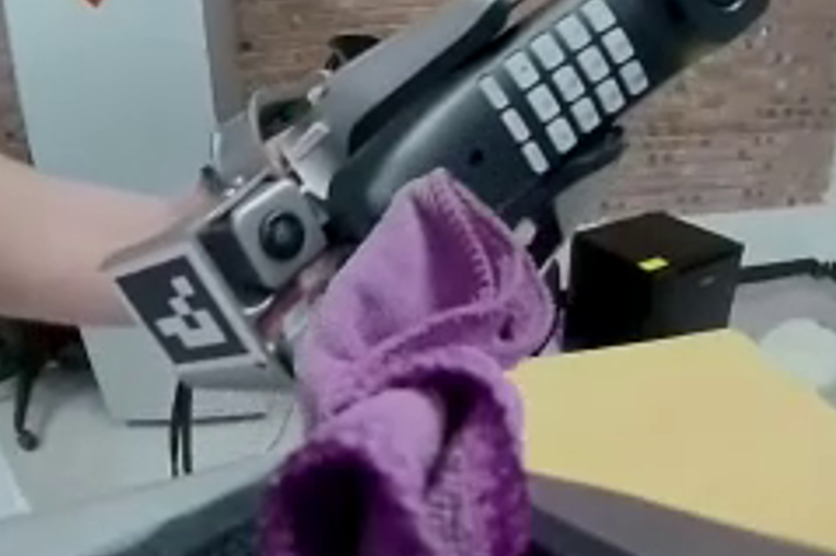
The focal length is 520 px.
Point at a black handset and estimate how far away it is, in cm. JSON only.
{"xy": [578, 64], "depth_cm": 17.2}
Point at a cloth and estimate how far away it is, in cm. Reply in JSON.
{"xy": [400, 505], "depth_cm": 6.5}
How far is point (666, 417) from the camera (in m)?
0.561
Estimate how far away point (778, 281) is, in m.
2.190
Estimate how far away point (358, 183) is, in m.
0.176
